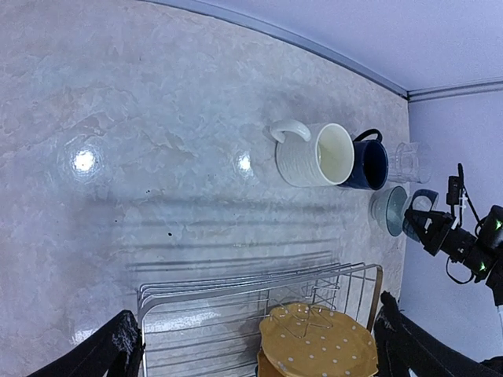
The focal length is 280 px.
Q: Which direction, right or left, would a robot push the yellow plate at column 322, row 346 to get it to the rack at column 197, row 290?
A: left
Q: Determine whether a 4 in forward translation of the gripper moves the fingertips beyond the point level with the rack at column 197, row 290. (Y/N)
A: N
